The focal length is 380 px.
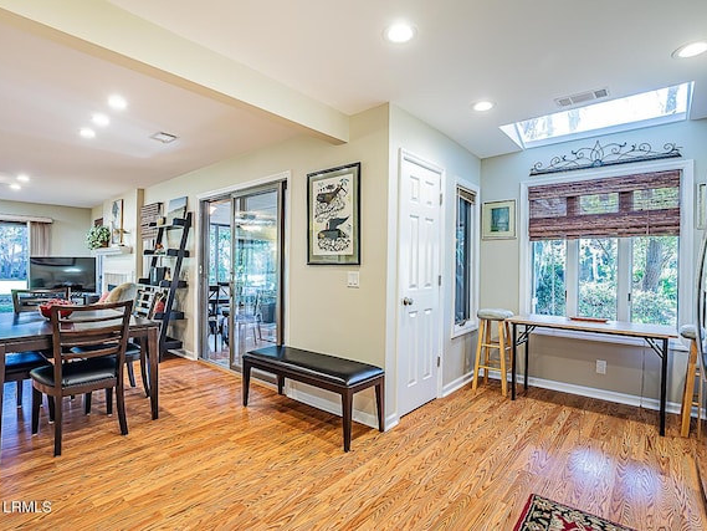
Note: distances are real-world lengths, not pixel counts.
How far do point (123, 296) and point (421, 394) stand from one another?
3.27 meters

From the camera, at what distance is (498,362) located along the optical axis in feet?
13.9

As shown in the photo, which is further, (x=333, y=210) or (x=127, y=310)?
(x=333, y=210)

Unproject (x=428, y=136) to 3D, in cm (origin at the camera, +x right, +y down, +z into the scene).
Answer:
(65, -113, 337)

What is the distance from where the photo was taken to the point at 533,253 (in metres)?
4.12

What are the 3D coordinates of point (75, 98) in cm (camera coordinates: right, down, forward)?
(-205, -122, 280)

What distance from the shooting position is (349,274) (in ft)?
10.3

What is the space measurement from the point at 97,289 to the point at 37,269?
40.9 inches

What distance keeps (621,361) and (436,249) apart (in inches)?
77.0

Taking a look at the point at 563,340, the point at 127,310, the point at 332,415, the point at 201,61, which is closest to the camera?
the point at 201,61

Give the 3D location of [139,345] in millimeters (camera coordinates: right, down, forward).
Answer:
(-1951, 725, 3479)

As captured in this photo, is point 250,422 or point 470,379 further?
point 470,379

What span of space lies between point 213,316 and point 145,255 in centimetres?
176

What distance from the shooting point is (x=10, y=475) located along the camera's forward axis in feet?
7.23

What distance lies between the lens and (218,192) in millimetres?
4548

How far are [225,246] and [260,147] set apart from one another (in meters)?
1.40

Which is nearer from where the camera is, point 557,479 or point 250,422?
point 557,479

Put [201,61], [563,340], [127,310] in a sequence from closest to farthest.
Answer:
[201,61]
[127,310]
[563,340]

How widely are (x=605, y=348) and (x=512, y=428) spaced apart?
1.37 meters

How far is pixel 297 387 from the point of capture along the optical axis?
353 cm

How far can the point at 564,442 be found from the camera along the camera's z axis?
2.74m

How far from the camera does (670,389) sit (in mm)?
3284

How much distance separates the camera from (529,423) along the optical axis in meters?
3.06
